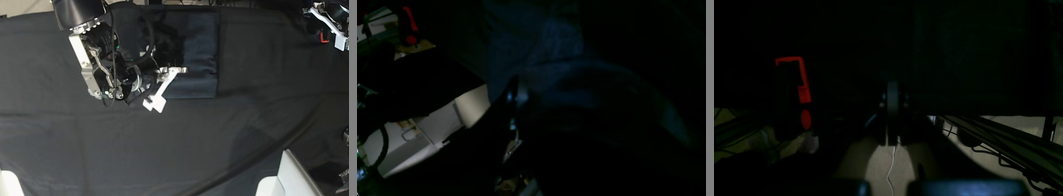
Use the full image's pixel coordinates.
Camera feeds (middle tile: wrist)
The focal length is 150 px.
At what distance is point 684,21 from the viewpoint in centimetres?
7.8

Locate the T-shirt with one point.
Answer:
[542,49]

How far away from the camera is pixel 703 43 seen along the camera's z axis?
0.250ft
